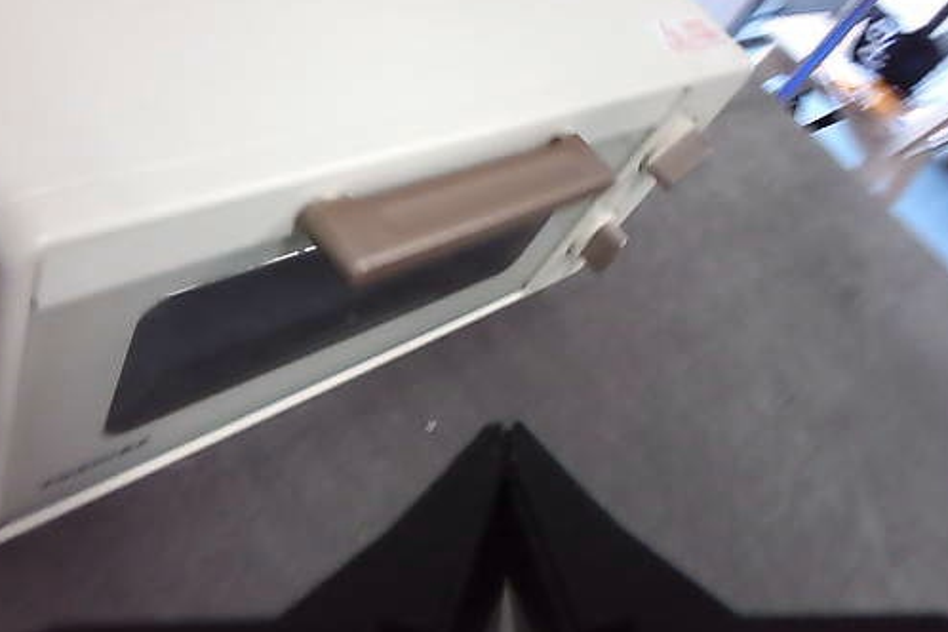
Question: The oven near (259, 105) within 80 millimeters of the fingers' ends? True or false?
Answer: false

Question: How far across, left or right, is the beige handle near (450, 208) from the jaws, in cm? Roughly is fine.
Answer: 2 centimeters left

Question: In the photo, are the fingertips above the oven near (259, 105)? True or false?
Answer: false

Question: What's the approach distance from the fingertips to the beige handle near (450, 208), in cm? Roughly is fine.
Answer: 17 centimeters

